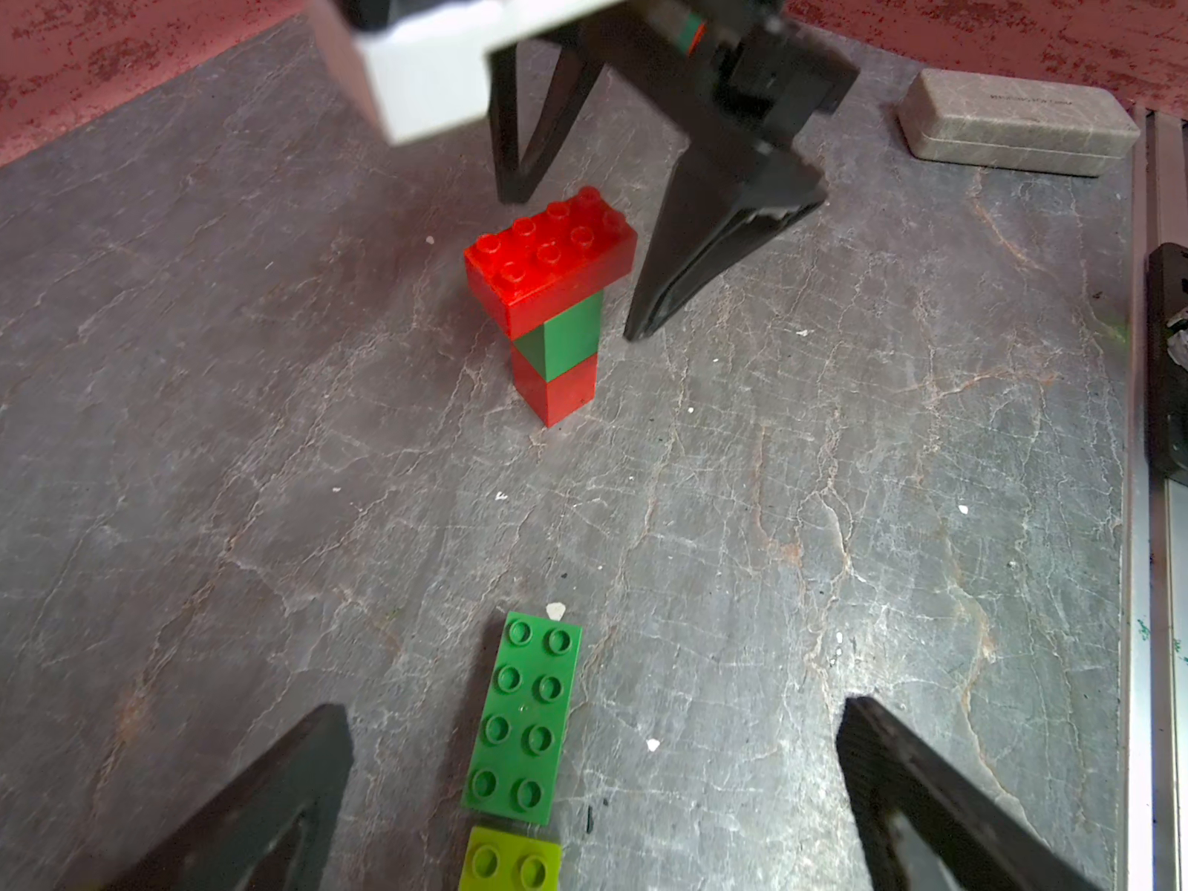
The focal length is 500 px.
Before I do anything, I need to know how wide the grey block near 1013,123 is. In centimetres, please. 7.0 centimetres.
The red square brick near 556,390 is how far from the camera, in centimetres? 24.9 centimetres.
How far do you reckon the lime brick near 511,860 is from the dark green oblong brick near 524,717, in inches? 1.6 inches.
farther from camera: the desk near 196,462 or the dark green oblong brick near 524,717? The desk.
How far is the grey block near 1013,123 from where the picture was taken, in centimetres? 38.2 centimetres.
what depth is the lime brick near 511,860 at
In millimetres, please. 167 millimetres.
